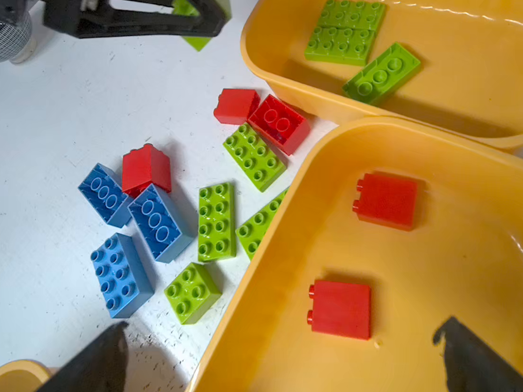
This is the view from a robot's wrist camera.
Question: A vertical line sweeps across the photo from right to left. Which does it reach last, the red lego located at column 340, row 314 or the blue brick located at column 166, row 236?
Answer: The blue brick

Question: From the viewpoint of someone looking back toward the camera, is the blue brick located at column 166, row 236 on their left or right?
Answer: Right

